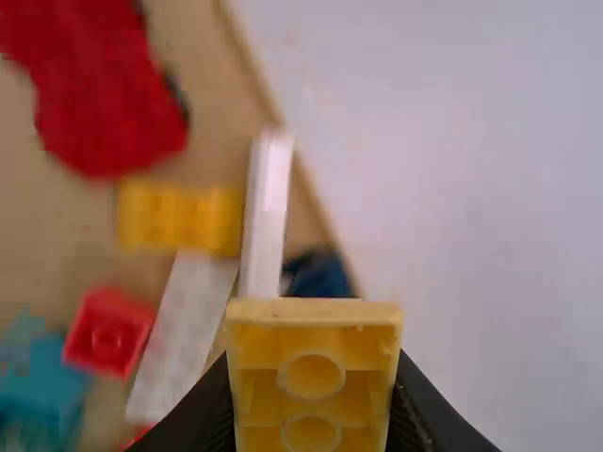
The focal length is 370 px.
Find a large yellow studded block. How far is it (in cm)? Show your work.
Position in the image: (313, 363)
Edge pixels: (229, 375), (395, 375)
Size in pixels = 395 − 229 = 166 px
Actual size ≈ 3.2 cm
Distance from the camera = focal length × actual size / size in pixels = 370 × 3.2 / 166 = 7.1 cm
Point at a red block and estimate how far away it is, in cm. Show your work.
Position in the image: (107, 336)
Edge pixels: (93, 370), (125, 296)
Size in pixels = √((125 − 93)² + (370 − 296)²) = 81 px
Actual size ≈ 3.8 cm
Distance from the camera = focal length × actual size / size in pixels = 370 × 3.8 / 81 = 17.4 cm
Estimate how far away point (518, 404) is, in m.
0.242
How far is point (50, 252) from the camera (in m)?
0.189
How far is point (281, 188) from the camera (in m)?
0.157
